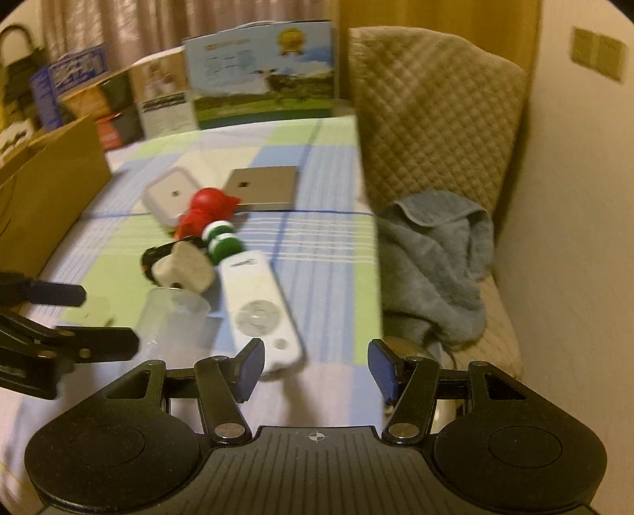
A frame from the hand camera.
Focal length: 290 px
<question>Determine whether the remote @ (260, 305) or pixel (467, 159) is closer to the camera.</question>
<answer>the remote @ (260, 305)</answer>
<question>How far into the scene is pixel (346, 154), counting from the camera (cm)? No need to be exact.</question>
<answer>41 cm</answer>
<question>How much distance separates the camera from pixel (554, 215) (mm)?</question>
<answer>506 mm</answer>
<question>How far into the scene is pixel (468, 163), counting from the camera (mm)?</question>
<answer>619 mm</answer>
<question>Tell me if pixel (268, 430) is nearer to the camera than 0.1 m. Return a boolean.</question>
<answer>true</answer>
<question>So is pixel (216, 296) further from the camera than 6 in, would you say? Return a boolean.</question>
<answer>true</answer>
